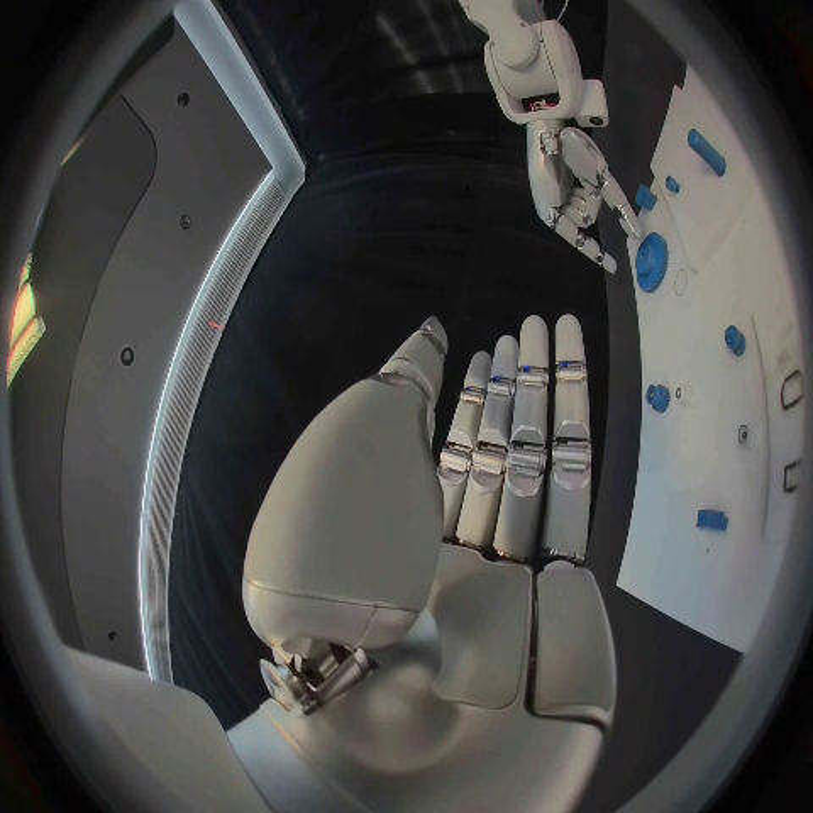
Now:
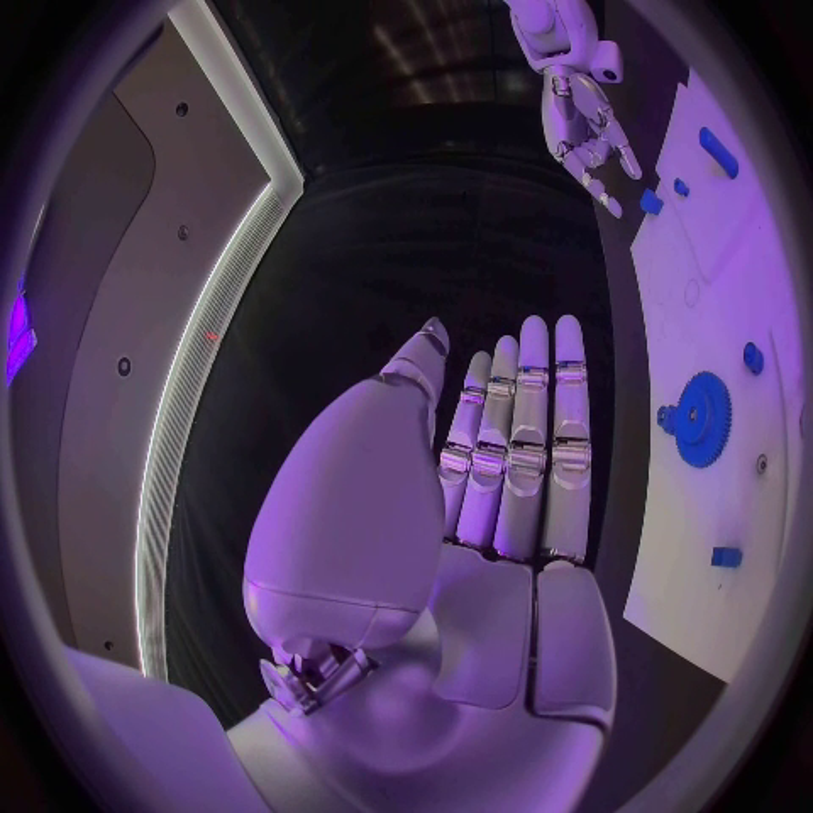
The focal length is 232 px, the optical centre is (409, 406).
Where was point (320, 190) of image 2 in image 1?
[322, 178]
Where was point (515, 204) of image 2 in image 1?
[517, 197]
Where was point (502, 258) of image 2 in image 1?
[503, 251]
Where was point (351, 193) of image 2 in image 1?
[353, 183]
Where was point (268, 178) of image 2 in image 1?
[270, 166]
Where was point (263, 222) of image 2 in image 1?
[264, 211]
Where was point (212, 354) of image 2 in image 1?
[214, 343]
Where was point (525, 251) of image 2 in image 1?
[526, 245]
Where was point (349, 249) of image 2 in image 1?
[352, 239]
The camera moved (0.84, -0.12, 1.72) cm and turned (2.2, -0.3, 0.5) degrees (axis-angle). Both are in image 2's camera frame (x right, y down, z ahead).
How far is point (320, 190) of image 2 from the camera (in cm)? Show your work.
Same point in image 1: (322, 178)
Lens distortion: too large to triangulate
Estimated depth ≈ 108.5 cm
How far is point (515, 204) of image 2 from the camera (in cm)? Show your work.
Same point in image 1: (517, 197)
Lens distortion: too large to triangulate
Estimated depth ≈ 71.9 cm
